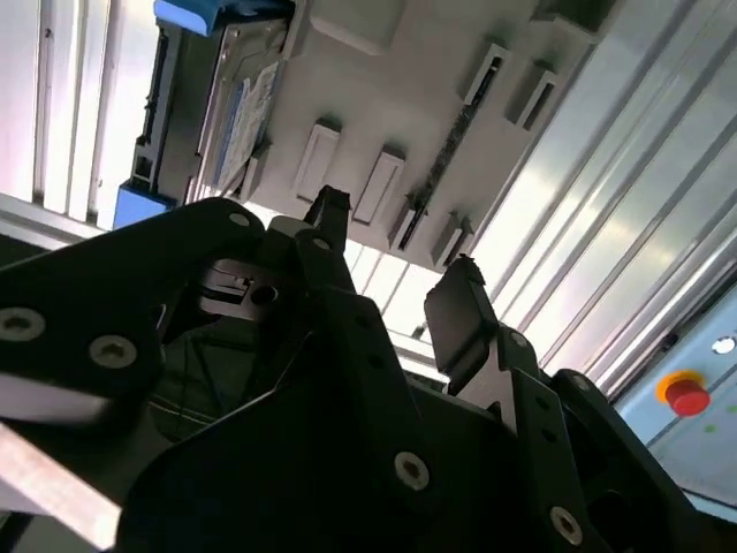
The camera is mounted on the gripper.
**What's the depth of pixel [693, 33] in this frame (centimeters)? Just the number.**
28.0

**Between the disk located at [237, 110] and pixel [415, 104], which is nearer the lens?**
disk located at [237, 110]

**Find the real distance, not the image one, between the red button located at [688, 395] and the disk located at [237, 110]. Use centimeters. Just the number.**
39.2

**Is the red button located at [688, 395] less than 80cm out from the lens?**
Yes

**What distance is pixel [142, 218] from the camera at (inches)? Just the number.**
6.9

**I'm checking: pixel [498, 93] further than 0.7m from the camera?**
No

